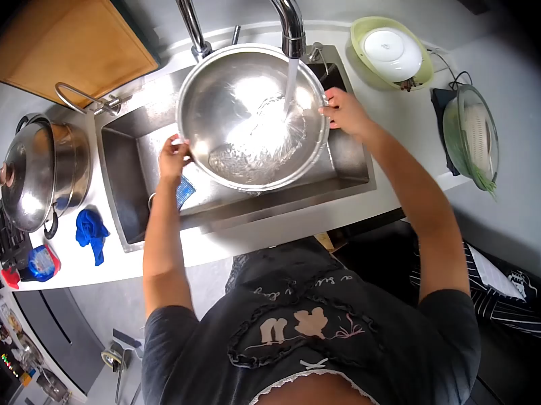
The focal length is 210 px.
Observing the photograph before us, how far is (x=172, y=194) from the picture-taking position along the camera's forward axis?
1.248ft

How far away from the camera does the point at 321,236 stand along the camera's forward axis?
3.717 ft

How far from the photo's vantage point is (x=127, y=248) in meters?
0.468

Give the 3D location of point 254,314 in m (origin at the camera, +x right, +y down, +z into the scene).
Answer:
(-0.020, 0.146, 0.241)

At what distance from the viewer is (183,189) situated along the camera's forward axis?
647 mm

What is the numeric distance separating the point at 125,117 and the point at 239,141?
43.5 centimetres

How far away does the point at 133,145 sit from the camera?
1.988 feet

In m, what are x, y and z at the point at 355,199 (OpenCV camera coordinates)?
(0.230, -0.009, 0.531)

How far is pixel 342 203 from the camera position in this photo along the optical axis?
1.743ft

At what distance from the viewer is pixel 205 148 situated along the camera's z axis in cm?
46.7

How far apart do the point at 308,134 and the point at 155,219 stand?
1.199ft

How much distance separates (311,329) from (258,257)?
0.866 feet

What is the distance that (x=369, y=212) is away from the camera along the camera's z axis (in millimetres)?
530

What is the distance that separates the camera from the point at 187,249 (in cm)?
52.2

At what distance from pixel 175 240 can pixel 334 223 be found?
38.8 cm

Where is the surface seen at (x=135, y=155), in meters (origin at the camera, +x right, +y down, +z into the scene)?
(-0.476, -0.174, 0.610)
